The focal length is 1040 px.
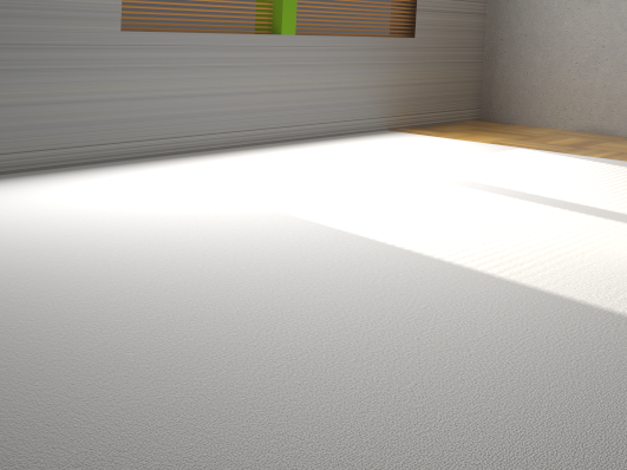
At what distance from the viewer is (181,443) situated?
210 centimetres

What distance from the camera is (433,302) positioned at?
3087 millimetres

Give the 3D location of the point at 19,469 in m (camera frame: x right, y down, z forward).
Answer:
(-0.51, 0.40, 1.98)

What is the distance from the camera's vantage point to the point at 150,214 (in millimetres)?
4190

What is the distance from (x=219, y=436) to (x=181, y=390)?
262 mm

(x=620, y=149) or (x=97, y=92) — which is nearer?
(x=97, y=92)

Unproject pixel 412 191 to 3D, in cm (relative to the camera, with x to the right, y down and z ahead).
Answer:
(47, -20, 493)

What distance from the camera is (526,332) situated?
283cm

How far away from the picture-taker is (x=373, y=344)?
2.70m

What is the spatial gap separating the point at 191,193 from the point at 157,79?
114 cm

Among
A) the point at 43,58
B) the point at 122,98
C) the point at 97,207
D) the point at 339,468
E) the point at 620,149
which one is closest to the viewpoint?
the point at 339,468

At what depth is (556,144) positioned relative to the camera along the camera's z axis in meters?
7.03

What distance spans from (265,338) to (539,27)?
5.94 meters

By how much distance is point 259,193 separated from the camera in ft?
15.6

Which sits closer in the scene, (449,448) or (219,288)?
(449,448)

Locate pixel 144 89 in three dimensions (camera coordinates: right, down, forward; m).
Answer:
(-0.88, -0.76, 5.52)

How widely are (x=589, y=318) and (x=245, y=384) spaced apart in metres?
1.10

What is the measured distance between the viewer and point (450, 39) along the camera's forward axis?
25.9 feet

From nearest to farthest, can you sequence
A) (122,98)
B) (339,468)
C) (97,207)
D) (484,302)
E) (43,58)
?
1. (339,468)
2. (484,302)
3. (97,207)
4. (43,58)
5. (122,98)

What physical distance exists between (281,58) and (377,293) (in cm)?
343

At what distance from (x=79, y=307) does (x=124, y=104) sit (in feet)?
8.69

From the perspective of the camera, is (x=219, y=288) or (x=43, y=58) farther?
(x=43, y=58)

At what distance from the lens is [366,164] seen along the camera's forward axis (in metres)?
5.72
